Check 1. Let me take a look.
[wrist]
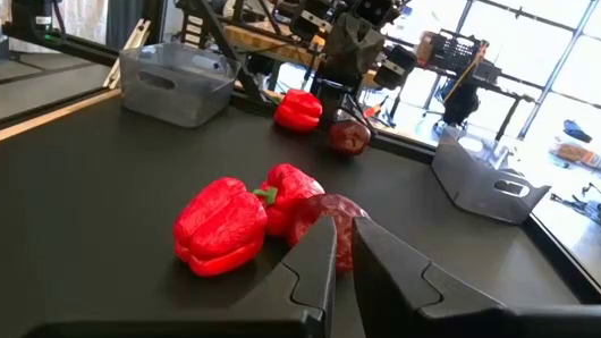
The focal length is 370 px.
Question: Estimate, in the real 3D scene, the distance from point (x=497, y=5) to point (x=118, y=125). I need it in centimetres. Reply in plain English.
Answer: Roughly 399.2 cm.

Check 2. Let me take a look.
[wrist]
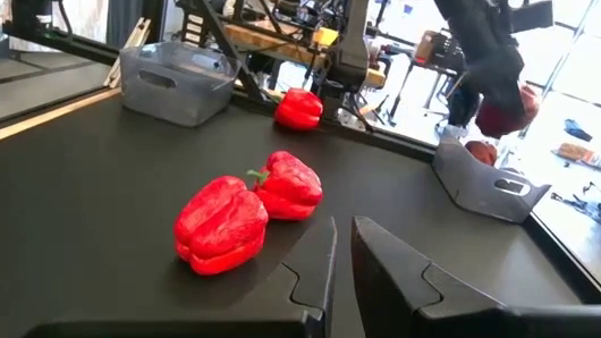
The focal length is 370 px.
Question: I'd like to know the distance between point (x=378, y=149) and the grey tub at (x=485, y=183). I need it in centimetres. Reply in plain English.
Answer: Straight line: 24.0 cm.

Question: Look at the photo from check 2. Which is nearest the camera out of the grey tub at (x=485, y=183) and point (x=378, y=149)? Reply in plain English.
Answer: Pretty sure it's the grey tub at (x=485, y=183).

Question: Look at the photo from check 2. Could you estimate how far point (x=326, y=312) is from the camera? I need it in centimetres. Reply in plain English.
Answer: It's about 6.5 cm away.

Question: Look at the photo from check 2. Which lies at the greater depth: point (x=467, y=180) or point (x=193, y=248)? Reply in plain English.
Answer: It's point (x=467, y=180).

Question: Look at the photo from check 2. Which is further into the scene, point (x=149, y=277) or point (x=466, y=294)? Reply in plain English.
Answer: Farther: point (x=149, y=277)

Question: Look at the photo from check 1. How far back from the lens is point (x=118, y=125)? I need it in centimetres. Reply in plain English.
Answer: I'd estimate 53.2 cm.

